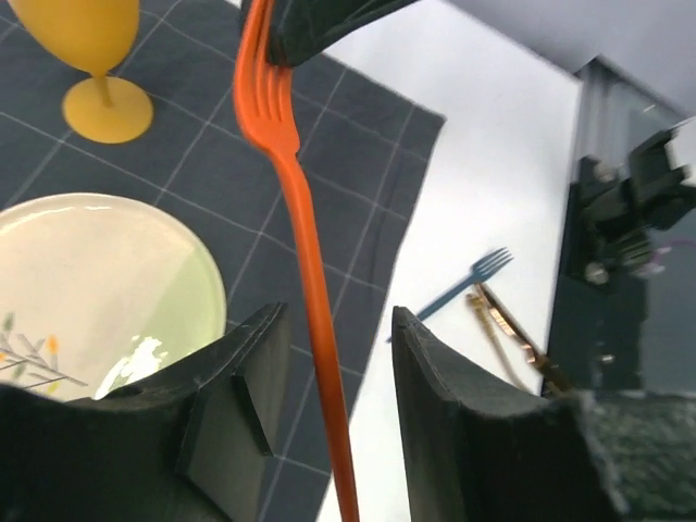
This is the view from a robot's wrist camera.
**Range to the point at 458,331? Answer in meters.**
It's roughly 0.446 m from the lens.

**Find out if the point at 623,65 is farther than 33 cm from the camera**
yes

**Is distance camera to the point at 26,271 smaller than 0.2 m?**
no

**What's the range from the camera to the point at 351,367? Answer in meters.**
0.396 m or so.

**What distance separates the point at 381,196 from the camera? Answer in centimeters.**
46.7 cm or so.

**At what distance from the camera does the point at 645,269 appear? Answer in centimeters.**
The camera is 56.3 cm from the point at 645,269.

